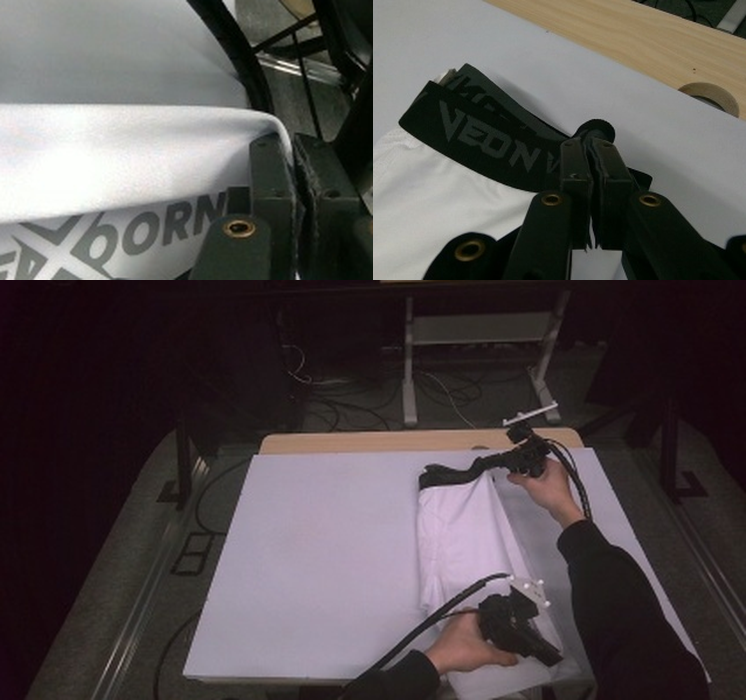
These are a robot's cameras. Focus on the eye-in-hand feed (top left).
The point at 242,275: less than 0.02 meters from camera?
Options: No | Yes

No

depth from camera for the point at 250,24
Options: 0.407 meters | 0.744 meters | 2.488 meters | 1.361 meters

1.361 meters

Compared to the point at 79,114, how much farther from the lens is the point at 307,104?
Options: 0.596 meters | 0.329 meters | 0.181 meters | 1.080 meters

1.080 meters

how far between the point at 250,24 and the point at 307,104
Options: 0.255 meters | 0.378 meters

0.378 meters

Which sits closer to the camera, the point at 181,22 or the point at 205,148, in this frame?
Options: the point at 181,22 | the point at 205,148

the point at 205,148

So how far is the point at 181,22 from the point at 90,108?
Options: 0.092 meters | 0.141 meters

0.092 meters

